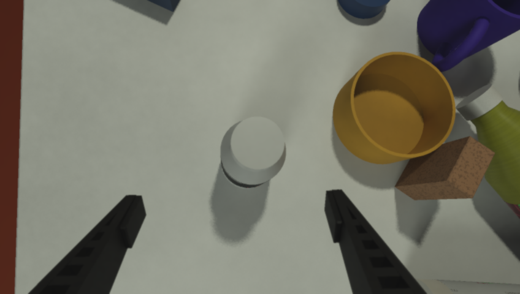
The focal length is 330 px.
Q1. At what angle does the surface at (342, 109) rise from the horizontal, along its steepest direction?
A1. 90 degrees

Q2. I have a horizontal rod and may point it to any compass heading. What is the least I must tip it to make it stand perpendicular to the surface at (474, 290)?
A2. 25 degrees

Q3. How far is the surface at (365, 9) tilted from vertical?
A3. 0 degrees

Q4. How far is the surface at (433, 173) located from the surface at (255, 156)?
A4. 138 mm

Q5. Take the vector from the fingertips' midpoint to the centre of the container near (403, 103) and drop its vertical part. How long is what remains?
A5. 150 mm

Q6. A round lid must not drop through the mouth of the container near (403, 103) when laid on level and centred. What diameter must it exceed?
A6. 78 mm

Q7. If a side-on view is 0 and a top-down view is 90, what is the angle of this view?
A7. 78 degrees

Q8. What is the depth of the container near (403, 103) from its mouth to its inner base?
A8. 37 mm

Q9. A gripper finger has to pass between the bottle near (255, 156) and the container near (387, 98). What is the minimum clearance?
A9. 60 mm

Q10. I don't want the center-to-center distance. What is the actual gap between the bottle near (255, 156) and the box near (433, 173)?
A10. 105 mm

